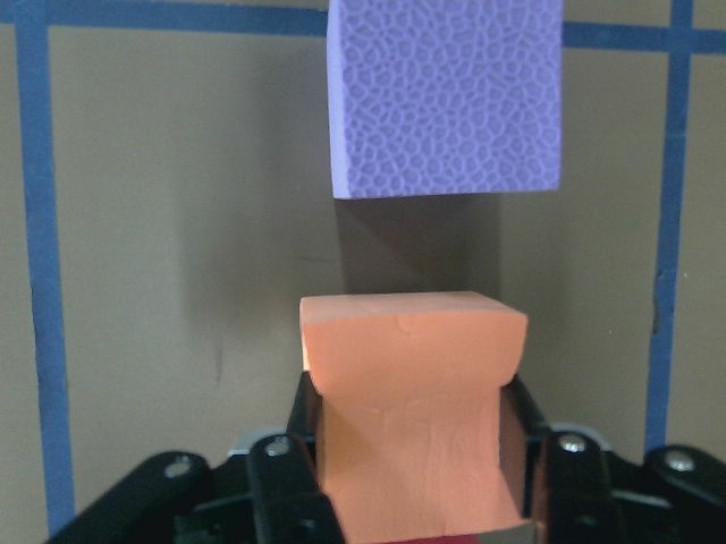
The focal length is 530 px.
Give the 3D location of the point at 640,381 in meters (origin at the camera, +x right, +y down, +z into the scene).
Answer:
(0.114, 0.047, 0.225)

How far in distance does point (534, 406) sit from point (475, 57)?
9.0 cm

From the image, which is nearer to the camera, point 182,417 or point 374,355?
point 374,355

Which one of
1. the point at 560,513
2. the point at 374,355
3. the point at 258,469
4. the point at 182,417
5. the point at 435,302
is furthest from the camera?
the point at 182,417

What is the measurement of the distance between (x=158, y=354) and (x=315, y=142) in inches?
3.81

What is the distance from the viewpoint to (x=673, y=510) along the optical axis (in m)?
0.10

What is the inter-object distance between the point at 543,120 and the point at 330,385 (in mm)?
90

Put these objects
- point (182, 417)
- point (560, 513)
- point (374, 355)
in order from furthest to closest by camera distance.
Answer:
point (182, 417) → point (374, 355) → point (560, 513)

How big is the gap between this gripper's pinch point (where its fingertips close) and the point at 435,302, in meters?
0.03

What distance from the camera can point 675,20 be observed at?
0.21m

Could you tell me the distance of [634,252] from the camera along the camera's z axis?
218 mm

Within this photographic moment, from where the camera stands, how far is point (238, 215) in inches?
7.59

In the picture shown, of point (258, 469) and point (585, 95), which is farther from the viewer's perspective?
point (585, 95)

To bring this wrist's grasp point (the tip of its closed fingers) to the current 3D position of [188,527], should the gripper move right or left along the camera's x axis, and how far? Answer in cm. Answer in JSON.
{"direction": "left", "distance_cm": 4.6}

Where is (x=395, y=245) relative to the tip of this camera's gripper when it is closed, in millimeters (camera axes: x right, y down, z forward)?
(-3, -48, 45)

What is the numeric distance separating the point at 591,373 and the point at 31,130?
0.23 meters

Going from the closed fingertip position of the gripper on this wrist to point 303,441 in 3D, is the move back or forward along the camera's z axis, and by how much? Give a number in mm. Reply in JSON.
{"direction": "back", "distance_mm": 42}

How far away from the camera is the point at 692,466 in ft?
0.33

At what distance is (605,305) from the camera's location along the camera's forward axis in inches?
8.63

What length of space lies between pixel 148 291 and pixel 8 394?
2.41 inches

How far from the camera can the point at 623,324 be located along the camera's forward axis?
22.1 centimetres

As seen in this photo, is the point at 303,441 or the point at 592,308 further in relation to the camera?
the point at 592,308

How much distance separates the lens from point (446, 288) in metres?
0.21

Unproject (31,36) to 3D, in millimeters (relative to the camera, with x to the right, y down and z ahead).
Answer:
(-114, -78, 177)

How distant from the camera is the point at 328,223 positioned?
0.20 m

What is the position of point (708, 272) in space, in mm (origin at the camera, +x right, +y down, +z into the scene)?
(142, 1, 224)

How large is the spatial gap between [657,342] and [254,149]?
0.18 metres
